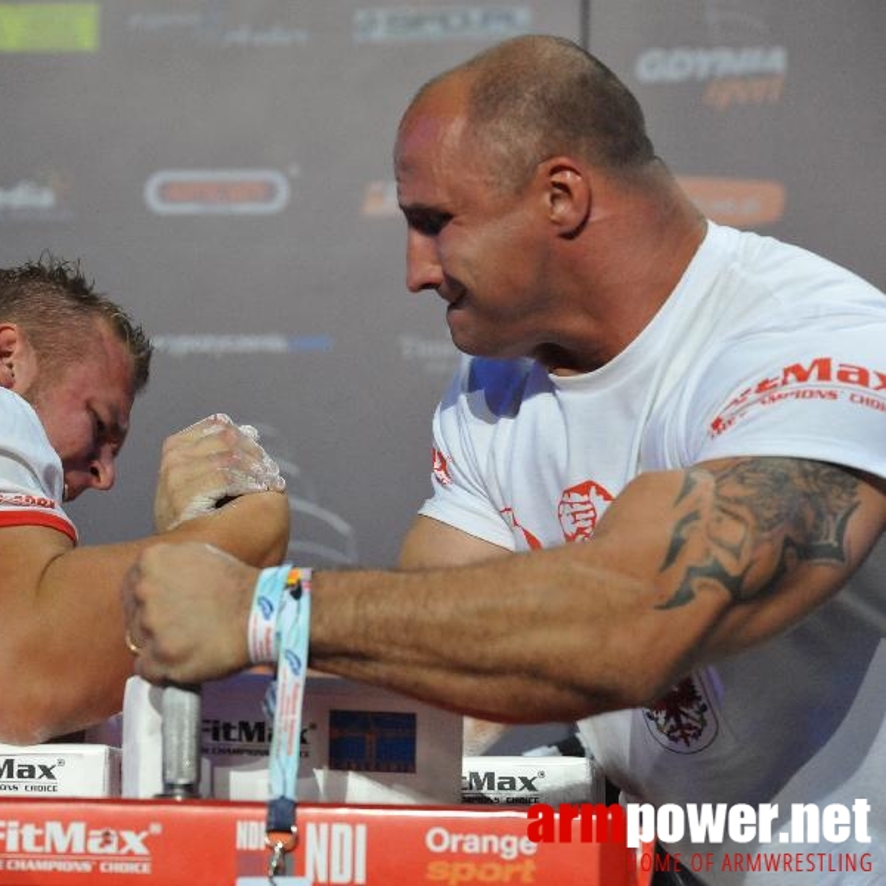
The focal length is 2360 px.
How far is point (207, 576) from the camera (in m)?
1.516
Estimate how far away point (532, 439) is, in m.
1.912
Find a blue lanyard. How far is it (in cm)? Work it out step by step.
Position in the image: (284, 693)
Edge pixels: (278, 870), (281, 566)
Size in pixels = sqrt((281 - 278)^2 + (870 - 566)^2) = 304 px
Real size ≈ 18.7 cm
Distance = focal length * real size / size in pixels = 2360 * 18.7 / 304 = 145.2 cm
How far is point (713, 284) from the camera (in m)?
1.785
